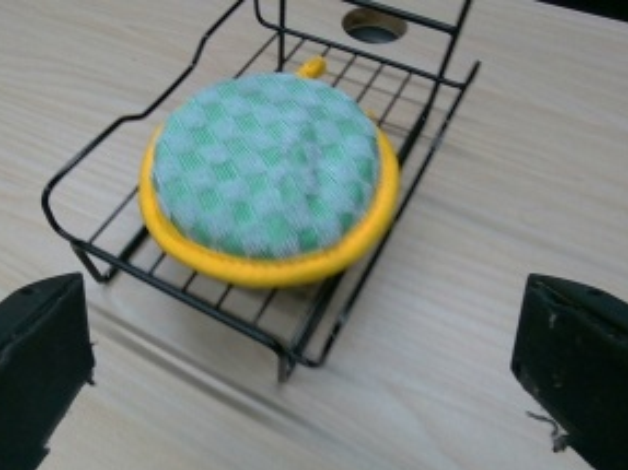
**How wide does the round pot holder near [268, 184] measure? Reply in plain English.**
The round pot holder near [268, 184] is approximately 118 millimetres in width.

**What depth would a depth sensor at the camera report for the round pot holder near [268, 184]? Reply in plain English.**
The distance from the camera to the round pot holder near [268, 184] is 196 millimetres.

